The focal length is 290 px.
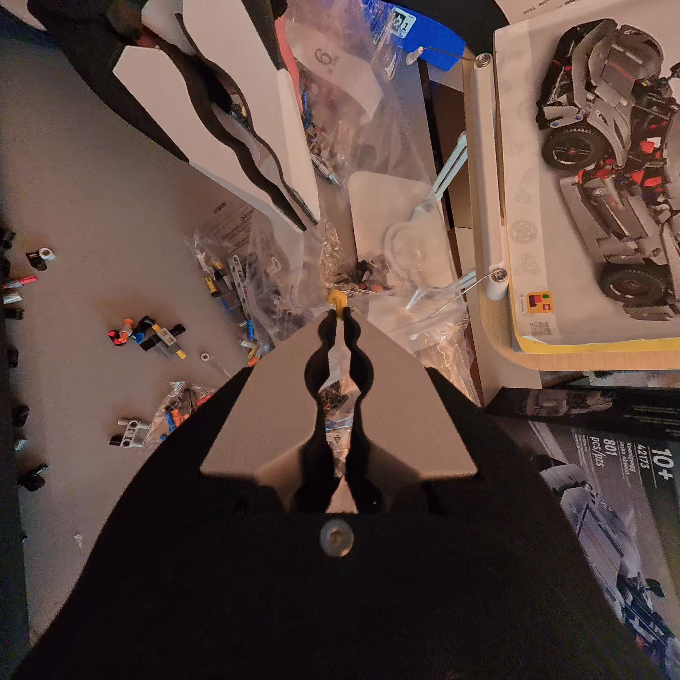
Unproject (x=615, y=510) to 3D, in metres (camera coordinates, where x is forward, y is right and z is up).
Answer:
(0.307, 0.297, -0.183)

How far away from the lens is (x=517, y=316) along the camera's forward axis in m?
0.225

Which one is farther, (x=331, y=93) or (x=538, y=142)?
(x=331, y=93)

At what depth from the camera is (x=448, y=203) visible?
1.560 feet

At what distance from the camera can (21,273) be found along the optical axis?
0.775 feet

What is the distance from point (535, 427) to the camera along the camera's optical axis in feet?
1.239

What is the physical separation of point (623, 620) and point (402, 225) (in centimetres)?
52.5

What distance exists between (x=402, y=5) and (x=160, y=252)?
0.383 m

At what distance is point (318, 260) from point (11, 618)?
1.081ft

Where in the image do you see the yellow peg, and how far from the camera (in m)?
(337, 299), 0.149 m

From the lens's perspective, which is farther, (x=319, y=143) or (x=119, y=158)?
(x=319, y=143)

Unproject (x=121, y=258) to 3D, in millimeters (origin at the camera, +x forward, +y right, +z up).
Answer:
(268, -205, 76)

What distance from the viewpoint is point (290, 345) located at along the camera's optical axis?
105mm

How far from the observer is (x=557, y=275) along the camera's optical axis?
0.721 ft

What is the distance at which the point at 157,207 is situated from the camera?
0.285 m

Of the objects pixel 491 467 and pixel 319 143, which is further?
pixel 319 143

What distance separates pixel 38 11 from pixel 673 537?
0.561 meters

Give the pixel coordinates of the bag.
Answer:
(368,128)

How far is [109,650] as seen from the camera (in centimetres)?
3.8
